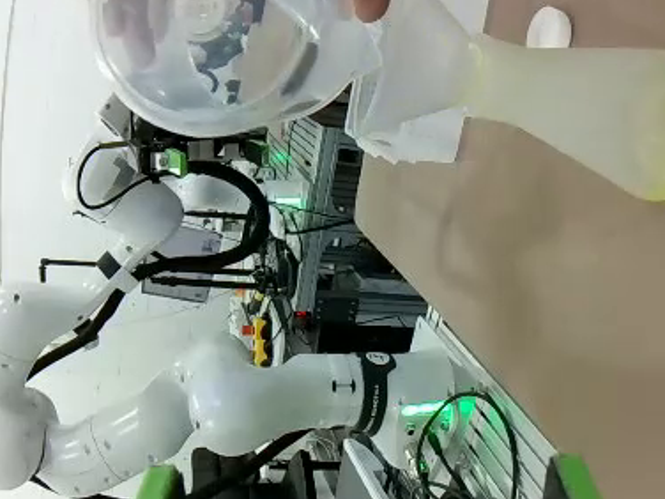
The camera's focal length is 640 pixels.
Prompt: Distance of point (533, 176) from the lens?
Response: 0.566 m from the camera.

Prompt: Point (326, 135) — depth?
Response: Somewhere near 1.859 m.

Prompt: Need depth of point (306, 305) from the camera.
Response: Looks like 1.994 m.

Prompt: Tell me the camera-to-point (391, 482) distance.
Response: Approximately 1.045 m.

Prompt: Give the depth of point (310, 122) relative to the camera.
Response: 2.006 m or so.

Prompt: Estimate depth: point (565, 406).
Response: Estimated at 0.486 m.

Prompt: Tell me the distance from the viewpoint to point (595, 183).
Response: Its depth is about 0.480 m.

